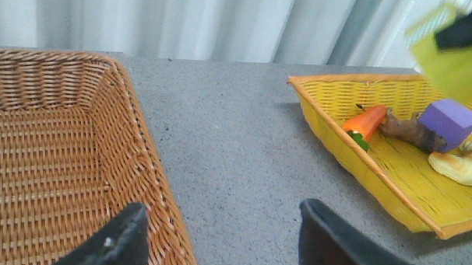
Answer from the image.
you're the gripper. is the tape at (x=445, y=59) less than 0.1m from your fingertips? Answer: nope
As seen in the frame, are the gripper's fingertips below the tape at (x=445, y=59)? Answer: yep
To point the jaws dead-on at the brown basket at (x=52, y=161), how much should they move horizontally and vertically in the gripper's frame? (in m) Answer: left: 0.163m; down: 0.083m
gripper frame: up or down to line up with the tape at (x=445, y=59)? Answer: up
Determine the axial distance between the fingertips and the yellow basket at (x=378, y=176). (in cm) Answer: 27.7cm
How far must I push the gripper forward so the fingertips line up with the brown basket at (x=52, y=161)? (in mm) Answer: 250mm
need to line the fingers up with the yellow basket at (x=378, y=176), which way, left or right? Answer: right
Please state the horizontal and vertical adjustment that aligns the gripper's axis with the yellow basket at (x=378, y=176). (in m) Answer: right: 0.173m; down: 0.115m
